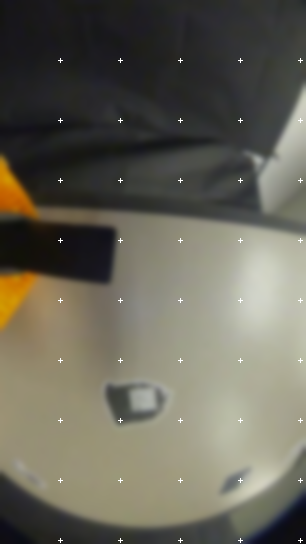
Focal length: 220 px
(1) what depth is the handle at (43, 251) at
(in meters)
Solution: 0.102 m.
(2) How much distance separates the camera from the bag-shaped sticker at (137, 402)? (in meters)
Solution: 0.137 m.
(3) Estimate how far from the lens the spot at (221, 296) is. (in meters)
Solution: 0.157 m.
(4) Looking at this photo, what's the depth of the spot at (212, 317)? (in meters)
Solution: 0.153 m.
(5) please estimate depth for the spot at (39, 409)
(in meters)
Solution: 0.122 m.
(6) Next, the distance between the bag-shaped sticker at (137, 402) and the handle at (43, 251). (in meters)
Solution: 0.127 m.
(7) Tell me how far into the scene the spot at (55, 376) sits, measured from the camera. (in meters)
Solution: 0.128 m.
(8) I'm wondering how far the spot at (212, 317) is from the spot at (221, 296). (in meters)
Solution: 0.018 m.
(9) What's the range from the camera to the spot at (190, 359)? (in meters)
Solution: 0.146 m.
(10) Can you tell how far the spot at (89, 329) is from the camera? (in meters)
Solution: 0.136 m.
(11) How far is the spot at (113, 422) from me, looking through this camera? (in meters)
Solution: 0.133 m.
